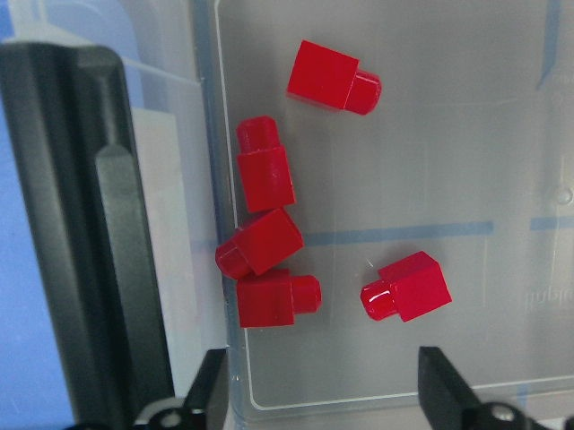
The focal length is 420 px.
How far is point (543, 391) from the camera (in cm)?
34.7
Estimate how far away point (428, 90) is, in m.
0.295
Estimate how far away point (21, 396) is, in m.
0.323
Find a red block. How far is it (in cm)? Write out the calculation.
Position in the image: (409, 290)
Opposite edges: (365, 307), (441, 274)
Span in the image = sqrt((441 - 365)^2 + (307 - 274)^2) = 83 px
Real span ≈ 5.7 cm
Distance = focal length * real span / span in the image = 420 * 5.7 / 83 = 28.8 cm
